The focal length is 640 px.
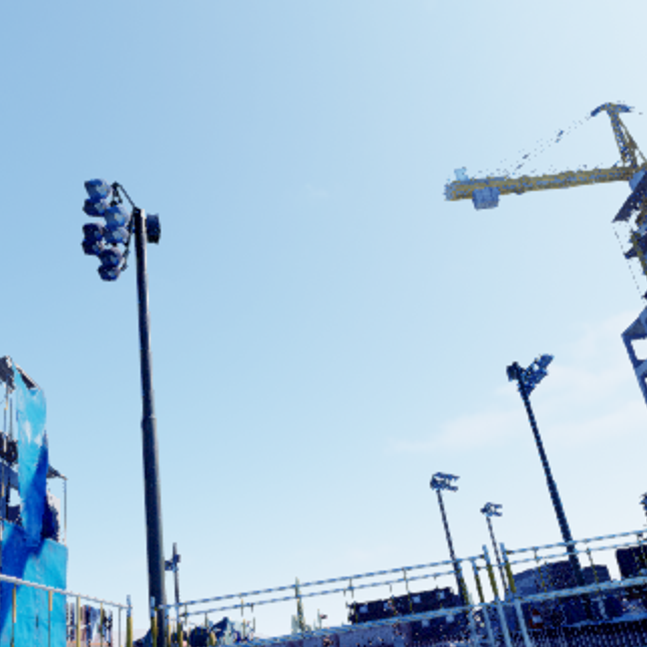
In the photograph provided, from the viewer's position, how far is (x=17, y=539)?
28781mm

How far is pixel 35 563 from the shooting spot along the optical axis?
99.4 ft

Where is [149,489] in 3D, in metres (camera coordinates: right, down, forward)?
(-3.64, 3.52, 13.17)

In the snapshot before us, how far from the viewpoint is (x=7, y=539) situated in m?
27.8

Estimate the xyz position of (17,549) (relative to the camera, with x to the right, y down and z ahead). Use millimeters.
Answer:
(-14031, 10448, 28594)

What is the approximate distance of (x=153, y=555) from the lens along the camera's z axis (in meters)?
12.5

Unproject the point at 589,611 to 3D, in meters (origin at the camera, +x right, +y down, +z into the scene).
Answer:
(10.55, 11.54, 24.78)

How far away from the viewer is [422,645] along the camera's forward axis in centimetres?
6546

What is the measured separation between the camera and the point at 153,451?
44.6 ft

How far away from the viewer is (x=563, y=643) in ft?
84.7

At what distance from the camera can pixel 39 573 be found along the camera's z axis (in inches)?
1203

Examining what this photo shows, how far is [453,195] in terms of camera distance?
7758cm
